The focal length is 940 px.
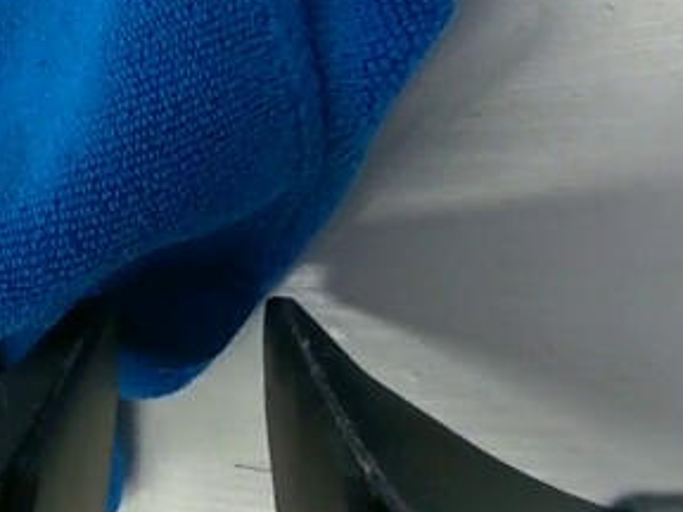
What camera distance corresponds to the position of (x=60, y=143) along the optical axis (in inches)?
4.46

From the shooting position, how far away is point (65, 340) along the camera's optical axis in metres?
0.117

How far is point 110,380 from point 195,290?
45 millimetres

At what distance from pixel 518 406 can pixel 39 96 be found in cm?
8.7

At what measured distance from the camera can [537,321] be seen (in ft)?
0.472

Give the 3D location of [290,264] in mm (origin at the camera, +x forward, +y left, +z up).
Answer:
(152, 9, -1)

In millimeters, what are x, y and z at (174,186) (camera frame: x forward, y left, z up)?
(112, 21, 9)

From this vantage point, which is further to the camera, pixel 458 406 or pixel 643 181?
pixel 458 406

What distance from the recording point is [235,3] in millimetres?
107

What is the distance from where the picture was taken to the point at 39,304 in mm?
118

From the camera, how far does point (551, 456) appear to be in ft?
0.502

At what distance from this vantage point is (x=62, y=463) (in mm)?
80

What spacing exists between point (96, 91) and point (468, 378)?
0.076 meters

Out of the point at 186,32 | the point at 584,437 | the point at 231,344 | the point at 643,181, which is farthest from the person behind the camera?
the point at 231,344

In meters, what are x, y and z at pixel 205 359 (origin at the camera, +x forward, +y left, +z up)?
(0.157, 0.023, -0.017)

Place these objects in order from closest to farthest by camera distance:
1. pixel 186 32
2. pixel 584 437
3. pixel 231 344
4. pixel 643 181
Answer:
1. pixel 186 32
2. pixel 643 181
3. pixel 584 437
4. pixel 231 344

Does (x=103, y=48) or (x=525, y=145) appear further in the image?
(x=525, y=145)

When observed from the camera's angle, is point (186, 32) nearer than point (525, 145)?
Yes

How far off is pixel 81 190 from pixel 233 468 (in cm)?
9.2

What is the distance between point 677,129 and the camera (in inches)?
4.87

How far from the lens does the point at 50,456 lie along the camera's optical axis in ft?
0.268

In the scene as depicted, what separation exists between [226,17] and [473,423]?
0.081m

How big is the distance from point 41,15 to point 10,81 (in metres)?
0.010
